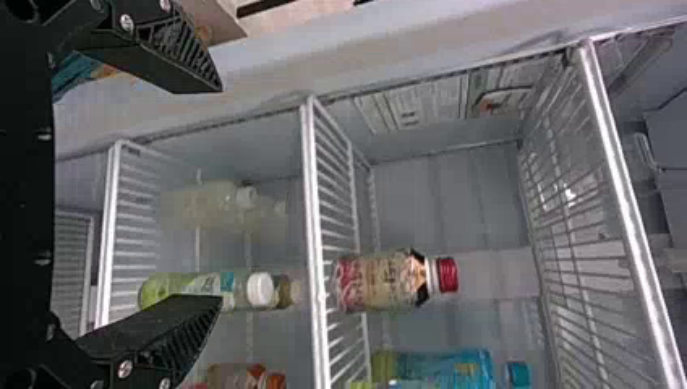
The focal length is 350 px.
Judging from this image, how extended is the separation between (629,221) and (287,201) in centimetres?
58.5

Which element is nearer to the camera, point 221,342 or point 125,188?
point 125,188

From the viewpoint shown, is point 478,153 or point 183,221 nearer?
point 183,221

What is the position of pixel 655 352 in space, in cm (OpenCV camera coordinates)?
(23.9, 12.5, 27.3)

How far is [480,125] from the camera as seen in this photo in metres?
0.55

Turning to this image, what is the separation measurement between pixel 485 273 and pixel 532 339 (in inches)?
5.16

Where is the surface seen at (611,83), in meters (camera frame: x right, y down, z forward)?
(0.333, -0.139, 0.442)

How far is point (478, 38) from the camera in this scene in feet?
1.12

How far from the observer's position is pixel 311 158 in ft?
1.24

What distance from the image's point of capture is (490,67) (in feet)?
1.27

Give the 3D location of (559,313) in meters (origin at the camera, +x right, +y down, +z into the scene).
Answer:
(0.324, 0.186, 0.536)

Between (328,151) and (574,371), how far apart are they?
1.574 ft

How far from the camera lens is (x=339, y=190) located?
0.48 meters

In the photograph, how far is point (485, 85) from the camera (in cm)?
43.2

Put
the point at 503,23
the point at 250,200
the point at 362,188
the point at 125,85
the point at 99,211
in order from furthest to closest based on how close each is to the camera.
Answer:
the point at 99,211 > the point at 362,188 > the point at 250,200 > the point at 125,85 > the point at 503,23

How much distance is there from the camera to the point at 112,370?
9.5 centimetres

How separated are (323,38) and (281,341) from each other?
0.59 metres

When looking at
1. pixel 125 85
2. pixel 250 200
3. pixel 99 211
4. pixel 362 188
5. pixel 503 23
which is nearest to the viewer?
pixel 503 23

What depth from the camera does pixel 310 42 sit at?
34.8cm

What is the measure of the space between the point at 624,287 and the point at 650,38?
0.821ft

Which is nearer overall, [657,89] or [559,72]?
[559,72]

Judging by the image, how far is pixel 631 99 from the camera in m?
0.51

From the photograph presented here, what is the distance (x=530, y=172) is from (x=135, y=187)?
2.006ft
